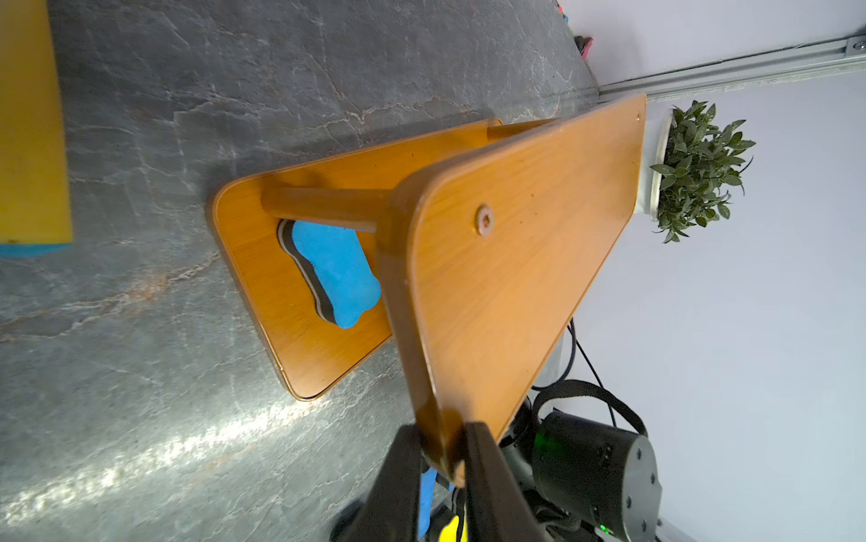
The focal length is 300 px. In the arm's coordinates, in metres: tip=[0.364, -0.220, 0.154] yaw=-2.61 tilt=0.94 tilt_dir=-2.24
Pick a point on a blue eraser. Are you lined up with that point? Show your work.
Blue eraser: pixel (326, 251)
Where the gripper would land if lowered vertically: (262, 337)
Error right in the picture ≈ 0.027 m
Error up in the picture ≈ 0.046 m
Picture right, in the arm's axes = (cos(yaw), sin(yaw)) = (cos(-2.61), sin(-2.61)) = (-0.862, -0.507)
Picture up, in the arm's axes = (-sin(yaw), cos(yaw)) = (0.507, -0.862)
Move = error right × picture right + error up × picture up = 0.027 × (-0.862, -0.507) + 0.046 × (0.507, -0.862) = (0.000, -0.053) m
New position = tip + move = (0.364, -0.220) + (0.000, -0.053) = (0.364, -0.273) m
Length of the move = √(0.000² + (-0.053)²) = 0.053 m
Lined up (within 0.02 m)? 0.053 ≥ 0.02, so no
